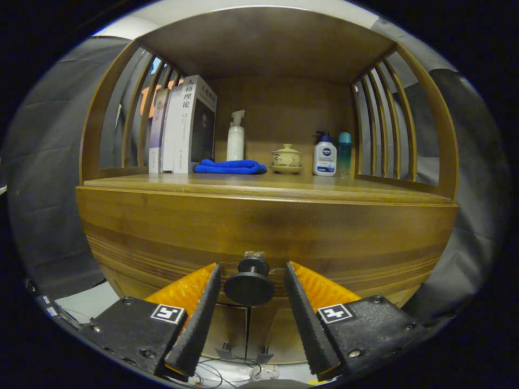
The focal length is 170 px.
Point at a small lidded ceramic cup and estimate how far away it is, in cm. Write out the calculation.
Position in the image: (286, 157)
Opposite edges: (272, 158), (301, 159)
Size in pixels = sqrt((301 - 272)**2 + (159 - 158)**2) = 29 px
Actual size ~ 6.9 cm
Depth = focal length * actual size / size in pixels = 170 * 6.9 / 29 = 40.4 cm
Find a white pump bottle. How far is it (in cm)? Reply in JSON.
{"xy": [236, 138], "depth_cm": 43.1}
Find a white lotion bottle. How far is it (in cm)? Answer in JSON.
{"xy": [325, 156], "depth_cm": 42.0}
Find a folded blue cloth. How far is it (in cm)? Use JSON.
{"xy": [230, 167], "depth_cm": 34.4}
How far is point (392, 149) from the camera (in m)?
0.270
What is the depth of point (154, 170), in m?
0.339
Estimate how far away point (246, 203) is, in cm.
12.8
